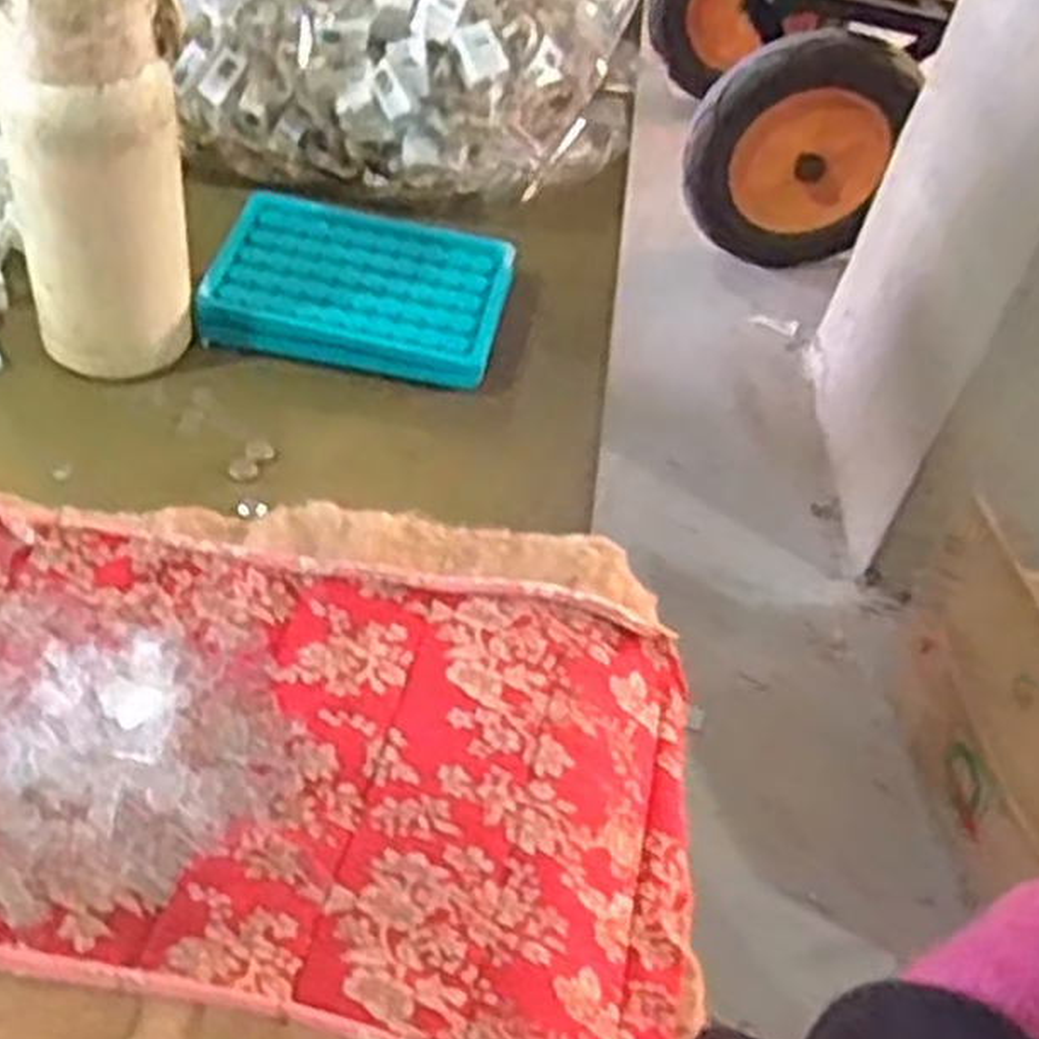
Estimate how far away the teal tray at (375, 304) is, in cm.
57.4
